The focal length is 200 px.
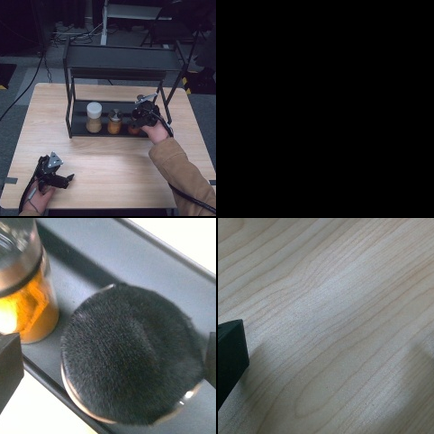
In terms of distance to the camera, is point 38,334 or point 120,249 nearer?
point 38,334

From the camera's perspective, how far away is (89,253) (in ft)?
0.80

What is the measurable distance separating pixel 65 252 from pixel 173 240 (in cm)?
14.2

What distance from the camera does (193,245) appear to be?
0.26 meters

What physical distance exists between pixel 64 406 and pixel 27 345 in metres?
0.07

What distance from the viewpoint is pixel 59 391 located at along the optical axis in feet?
0.61

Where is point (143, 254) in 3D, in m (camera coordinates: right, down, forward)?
(0.044, -0.091, 0.254)

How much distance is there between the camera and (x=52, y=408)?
180mm

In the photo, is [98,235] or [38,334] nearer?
[38,334]

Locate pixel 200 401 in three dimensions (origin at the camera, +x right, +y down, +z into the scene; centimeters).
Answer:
(9.2, 7.5, 20.3)

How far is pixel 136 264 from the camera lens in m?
0.25

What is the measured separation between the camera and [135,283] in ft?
0.78

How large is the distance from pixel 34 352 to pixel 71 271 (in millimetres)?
103

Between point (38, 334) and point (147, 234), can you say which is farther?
point (147, 234)

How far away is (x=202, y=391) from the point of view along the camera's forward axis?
20.6cm

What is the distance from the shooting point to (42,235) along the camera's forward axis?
0.800 feet

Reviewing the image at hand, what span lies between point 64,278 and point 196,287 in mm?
160

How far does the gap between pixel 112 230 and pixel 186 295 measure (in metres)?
0.13

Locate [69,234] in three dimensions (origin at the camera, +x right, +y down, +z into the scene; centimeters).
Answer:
(-5.0, -11.8, 24.9)

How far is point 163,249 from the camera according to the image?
25.9cm

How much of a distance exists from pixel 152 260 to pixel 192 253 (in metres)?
0.05
